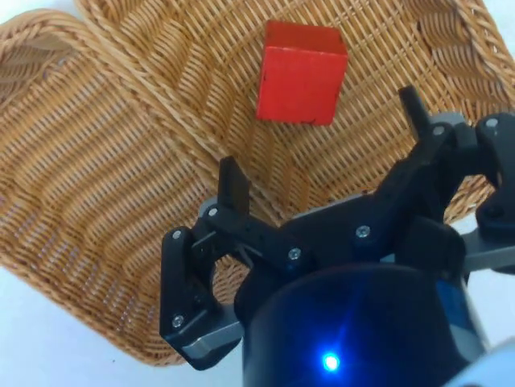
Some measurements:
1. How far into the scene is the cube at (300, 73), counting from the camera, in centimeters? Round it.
30 centimeters
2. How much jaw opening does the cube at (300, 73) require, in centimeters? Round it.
5 centimeters
